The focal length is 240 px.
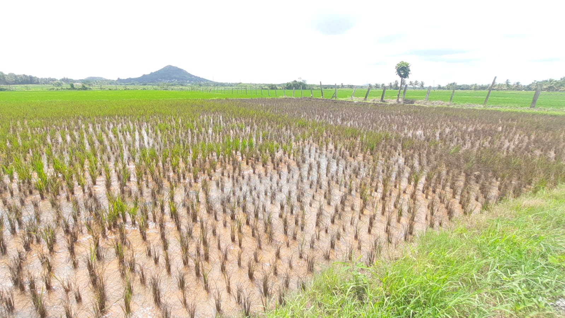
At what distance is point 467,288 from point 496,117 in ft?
50.3

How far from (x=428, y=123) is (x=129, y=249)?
13294mm

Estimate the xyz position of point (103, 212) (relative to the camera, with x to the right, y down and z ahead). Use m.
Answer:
(-2.48, 0.74, 3.36)

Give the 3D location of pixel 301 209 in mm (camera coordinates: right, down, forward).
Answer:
(304, 814, 3949)

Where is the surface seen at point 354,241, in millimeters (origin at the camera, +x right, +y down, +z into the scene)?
(978, 1106, 3285)

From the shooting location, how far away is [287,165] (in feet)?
20.4

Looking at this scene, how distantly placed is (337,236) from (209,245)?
1.66 metres

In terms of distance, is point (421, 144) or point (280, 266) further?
point (421, 144)

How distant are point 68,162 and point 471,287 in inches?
277

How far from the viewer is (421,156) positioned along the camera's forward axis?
6953 millimetres

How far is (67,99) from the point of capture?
22.7 m

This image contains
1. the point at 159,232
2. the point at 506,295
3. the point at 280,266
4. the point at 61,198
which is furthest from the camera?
the point at 61,198

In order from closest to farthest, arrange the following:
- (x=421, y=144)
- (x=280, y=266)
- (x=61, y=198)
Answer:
(x=280, y=266) → (x=61, y=198) → (x=421, y=144)

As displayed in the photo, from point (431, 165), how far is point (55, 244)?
286 inches

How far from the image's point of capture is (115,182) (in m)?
4.86

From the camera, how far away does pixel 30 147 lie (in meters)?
6.41

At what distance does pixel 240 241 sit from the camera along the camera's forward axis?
121 inches

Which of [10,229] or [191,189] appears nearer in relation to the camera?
[10,229]

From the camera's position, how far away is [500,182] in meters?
5.03

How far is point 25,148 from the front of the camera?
6242mm

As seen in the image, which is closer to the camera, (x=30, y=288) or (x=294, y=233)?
(x=30, y=288)

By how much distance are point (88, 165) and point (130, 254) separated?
12.6ft

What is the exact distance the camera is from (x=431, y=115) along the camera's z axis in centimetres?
1419
